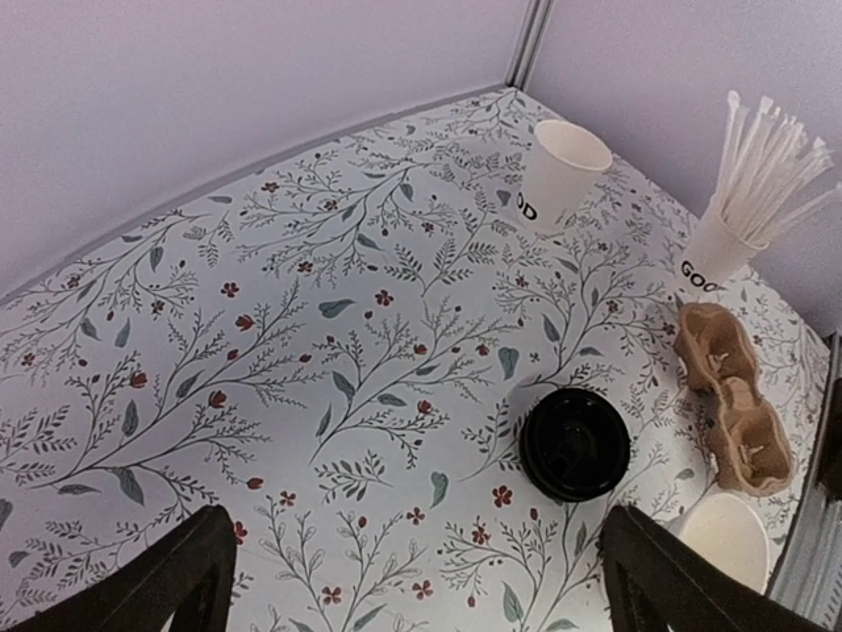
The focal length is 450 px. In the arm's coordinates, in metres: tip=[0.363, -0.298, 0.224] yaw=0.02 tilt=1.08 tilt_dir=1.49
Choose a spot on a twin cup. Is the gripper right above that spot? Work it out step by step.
Twin cup: pixel (562, 171)
Where the gripper would land: (362, 573)
Gap right in the picture ≈ 0.165 m
Gap up in the picture ≈ 0.339 m
Picture right, in the arm's axes = (cos(yaw), sin(yaw)) = (cos(0.02), sin(0.02)) = (1.000, 0.020)
Picture up, in the arm's axes = (-sin(yaw), cos(yaw)) = (-0.020, 1.000)
Move = gap right × picture right + gap up × picture up = 0.165 × (1.000, 0.020) + 0.339 × (-0.020, 1.000) = (0.158, 0.342) m
New position = tip + move = (0.363, -0.298) + (0.158, 0.342) = (0.521, 0.044) m
Length of the move = √(0.158² + 0.342²) = 0.377 m
Lined up (within 0.02 m)? 0.377 ≥ 0.02, so no
